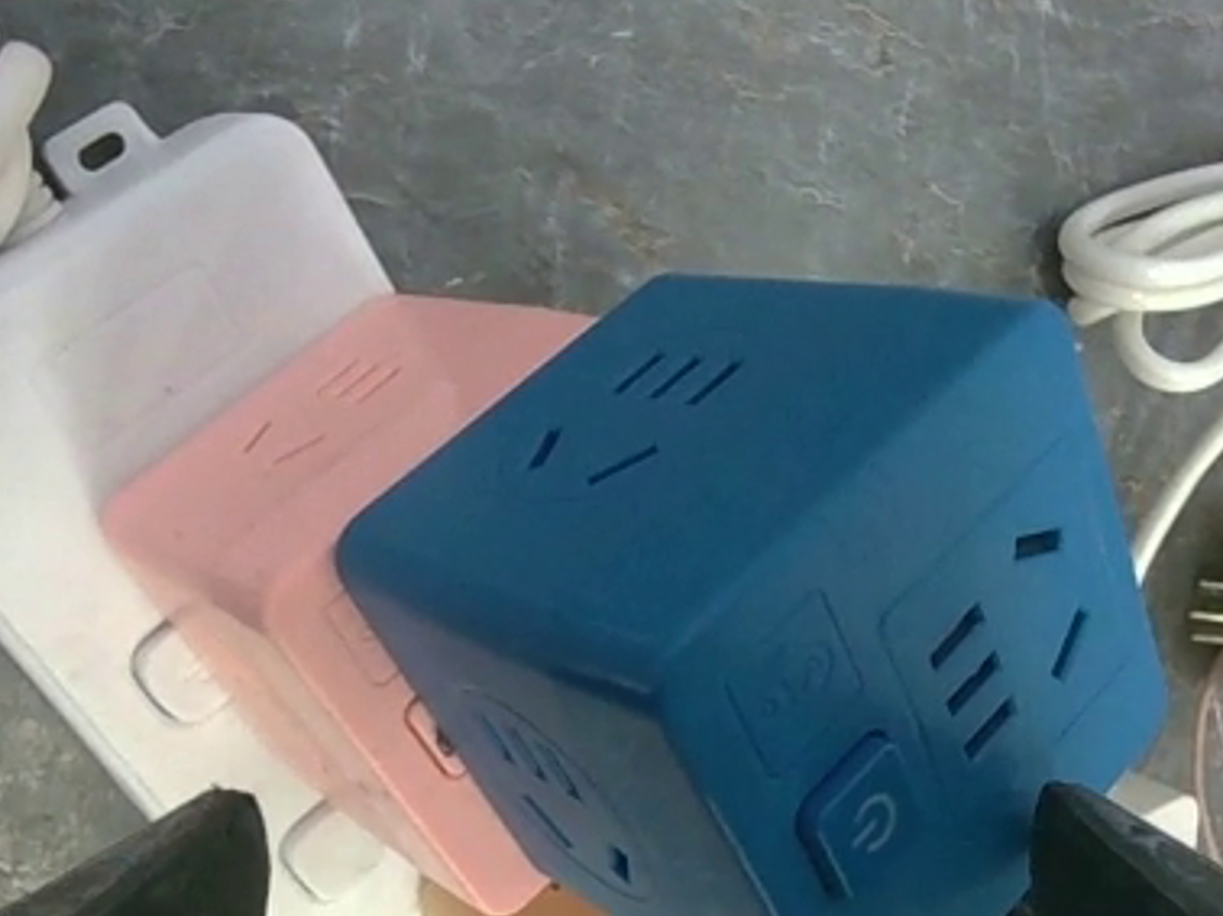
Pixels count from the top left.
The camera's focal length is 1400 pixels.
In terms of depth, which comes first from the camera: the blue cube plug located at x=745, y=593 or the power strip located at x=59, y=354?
the blue cube plug
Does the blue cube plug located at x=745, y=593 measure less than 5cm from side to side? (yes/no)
no
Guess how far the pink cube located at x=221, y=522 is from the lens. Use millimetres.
about 175mm
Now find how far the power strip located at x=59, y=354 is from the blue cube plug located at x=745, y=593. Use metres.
about 0.13m
